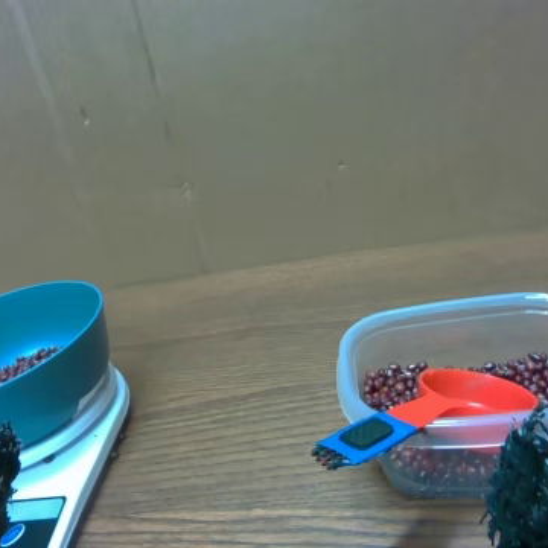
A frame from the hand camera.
Move the end effector until it points at the white scale at pixel x=63, y=463 — how far in each direction, sideways and vertical?
Options: left 141mm, up 197mm | right 141mm, up 197mm | left 141mm, down 197mm | right 141mm, down 197mm
left 141mm, down 197mm
Tell me how far the end effector's fingertips are from the scoop at pixel x=458, y=393.
Options: 222mm | 142mm
222mm
Do you know how far the fingertips are from the bowl at pixel x=46, y=314?
Options: 806mm | 1623mm | 3270mm | 400mm
400mm
how far do I still have to push forward to be even with the white scale at pixel x=63, y=463
Options: 187mm | 68mm | 113mm
187mm
